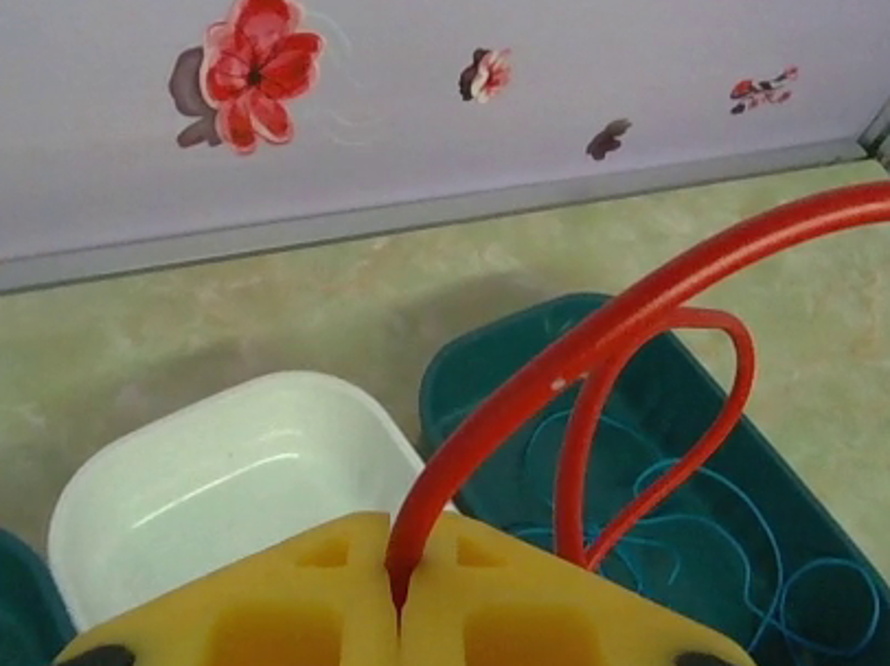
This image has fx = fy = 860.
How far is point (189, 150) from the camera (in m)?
0.525
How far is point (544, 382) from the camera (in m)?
0.075
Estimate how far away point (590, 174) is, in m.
0.684
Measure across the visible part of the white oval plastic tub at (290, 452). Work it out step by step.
Real size ≈ 16.0 cm
Edge pixels: (48, 550), (390, 419)
Size in pixels = sqrt((390 - 48)^2 + (550 - 419)^2) = 366 px
